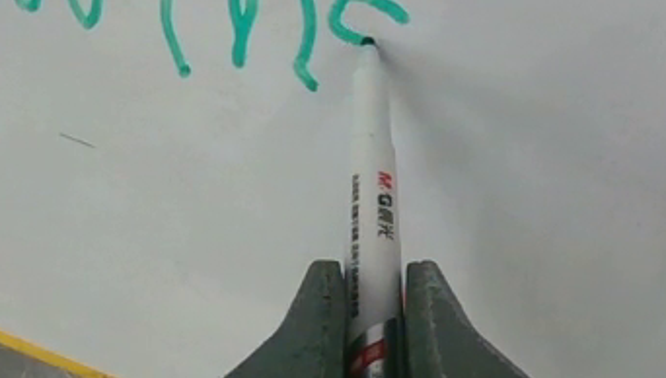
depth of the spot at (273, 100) 8 inches
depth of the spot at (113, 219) 10 inches
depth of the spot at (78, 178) 10 inches
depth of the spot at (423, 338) 4 inches
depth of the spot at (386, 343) 5 inches
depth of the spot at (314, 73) 8 inches
